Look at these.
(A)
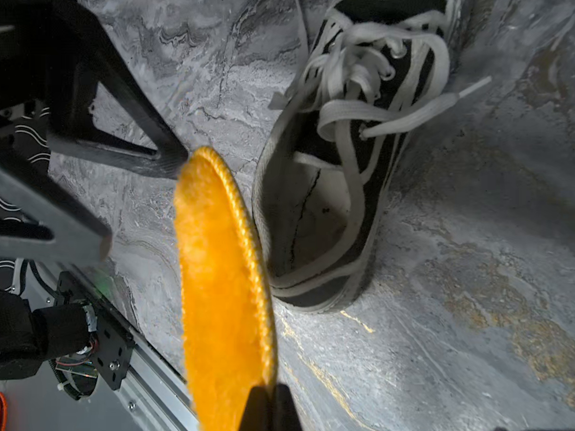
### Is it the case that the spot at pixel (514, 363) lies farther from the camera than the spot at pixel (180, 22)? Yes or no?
No.

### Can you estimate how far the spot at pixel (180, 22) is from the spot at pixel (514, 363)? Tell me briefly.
My estimate is 16.5 inches.

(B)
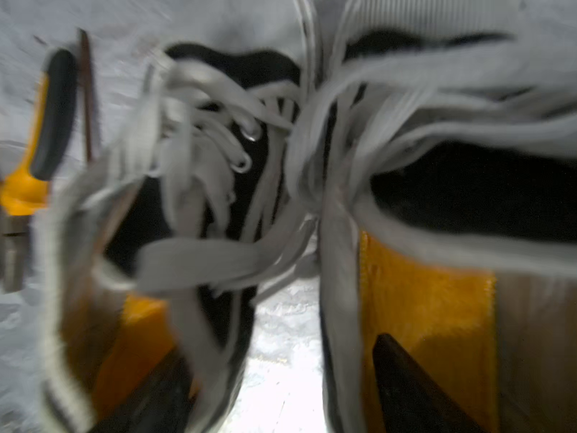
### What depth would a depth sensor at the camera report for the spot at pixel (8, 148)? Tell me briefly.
It's roughly 7.1 inches from the lens.

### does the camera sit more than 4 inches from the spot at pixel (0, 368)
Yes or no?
Yes.

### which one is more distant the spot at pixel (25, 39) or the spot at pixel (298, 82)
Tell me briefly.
The spot at pixel (25, 39) is further away.

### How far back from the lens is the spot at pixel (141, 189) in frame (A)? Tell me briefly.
15.1 inches or so.

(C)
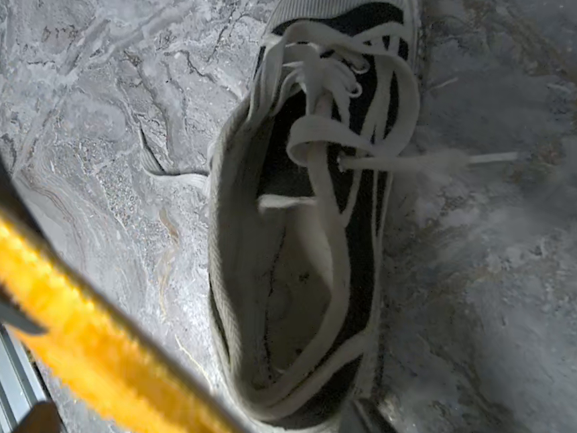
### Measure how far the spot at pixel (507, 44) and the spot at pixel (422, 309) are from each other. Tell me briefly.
I'd say 5.1 inches.

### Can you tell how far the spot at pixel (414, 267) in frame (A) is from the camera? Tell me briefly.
It's 8.7 inches away.

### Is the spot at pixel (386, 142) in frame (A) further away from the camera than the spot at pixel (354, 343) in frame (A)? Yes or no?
No.

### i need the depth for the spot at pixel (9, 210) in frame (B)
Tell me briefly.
About 6.4 inches from the camera.

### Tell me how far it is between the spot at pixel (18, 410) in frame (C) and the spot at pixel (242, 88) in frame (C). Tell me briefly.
Roughly 11.9 inches in a straight line.

